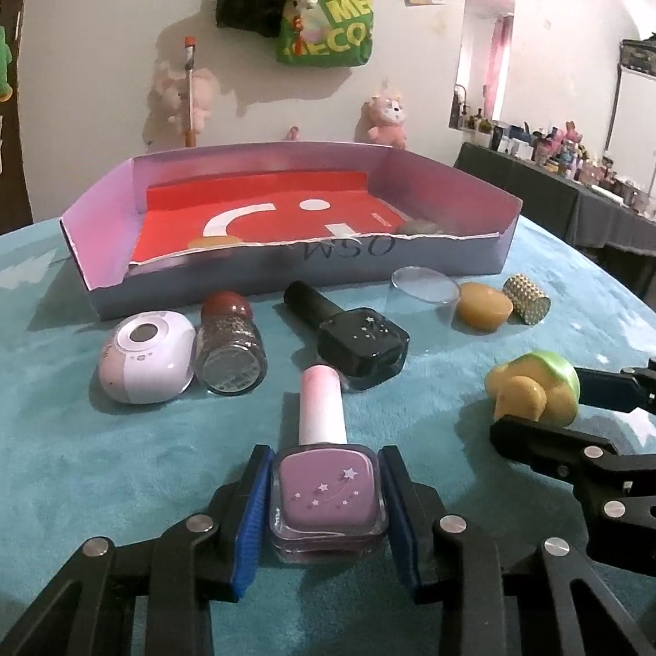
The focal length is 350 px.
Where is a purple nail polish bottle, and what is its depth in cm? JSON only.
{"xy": [328, 511], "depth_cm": 9.4}
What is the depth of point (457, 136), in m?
1.26
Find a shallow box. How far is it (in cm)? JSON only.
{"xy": [475, 215], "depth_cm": 28.0}
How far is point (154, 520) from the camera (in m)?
0.10
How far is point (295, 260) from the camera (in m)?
0.19
